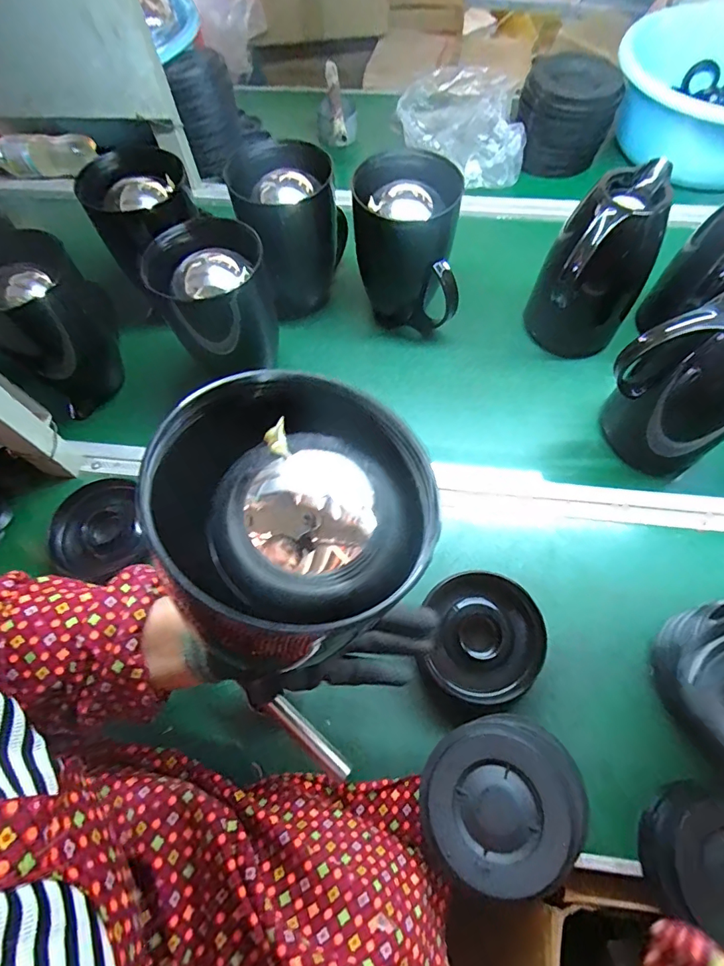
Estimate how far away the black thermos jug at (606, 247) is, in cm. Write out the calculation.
Endpoints: (656, 158), (557, 357)
Actual span ~ 27.9 cm
Span in the image = sqrt((656 - 557)**2 + (357 - 158)**2) = 222 px
Focal length ~ 460 px
Distance = focal length * actual span / span in the image = 460 * 27.9 / 222 = 57.8 cm
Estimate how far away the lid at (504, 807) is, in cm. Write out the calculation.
Endpoints: (503, 715), (503, 901)
Actual span ~ 15.2 cm
Span in the image = 901 - 715 = 186 px
Distance = focal length * actual span / span in the image = 460 * 15.2 / 186 = 37.6 cm
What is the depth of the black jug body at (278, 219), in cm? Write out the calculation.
Endpoints: (267, 141), (319, 310)
Actual span ~ 24.1 cm
Span in the image = sqrt((319 - 267)**2 + (310 - 141)**2) = 177 px
Distance = focal length * actual span / span in the image = 460 * 24.1 / 177 = 62.6 cm
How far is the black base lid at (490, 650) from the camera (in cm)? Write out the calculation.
Endpoints: (482, 571), (483, 712)
Actual span ~ 14.0 cm
Span in the image = sqrt((483 - 482)**2 + (712 - 571)**2) = 141 px
Distance = focal length * actual span / span in the image = 460 * 14.0 / 141 = 45.7 cm
